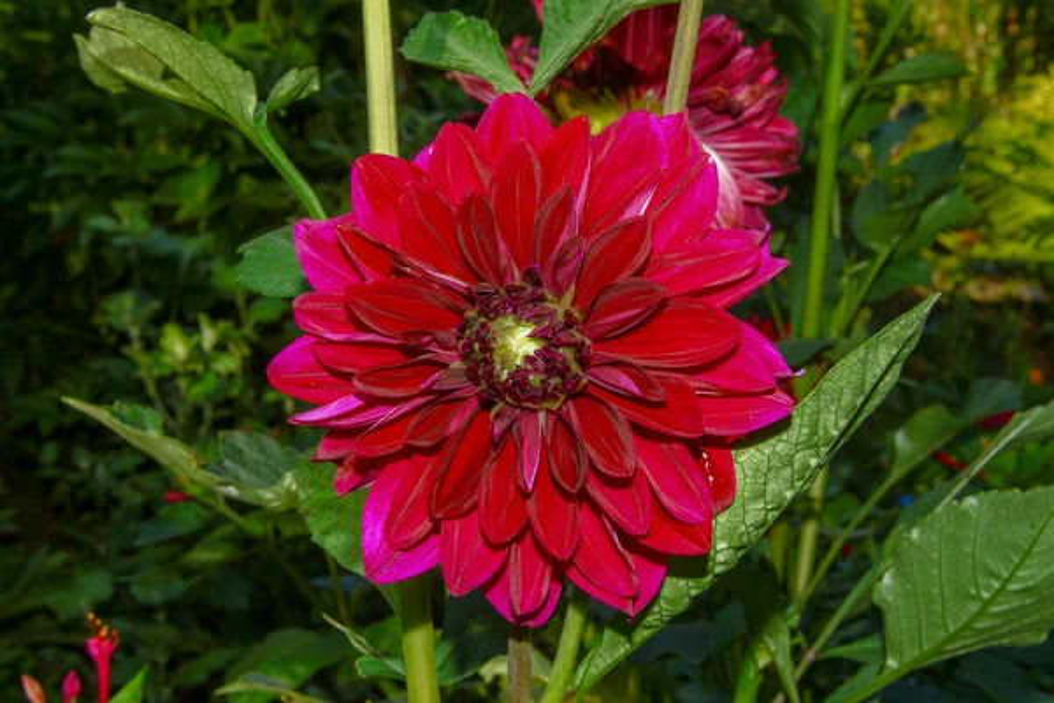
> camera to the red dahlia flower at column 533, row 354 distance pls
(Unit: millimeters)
387 mm.
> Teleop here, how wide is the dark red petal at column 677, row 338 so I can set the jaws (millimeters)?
13 mm.
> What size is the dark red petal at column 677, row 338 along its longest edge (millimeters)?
29 mm.
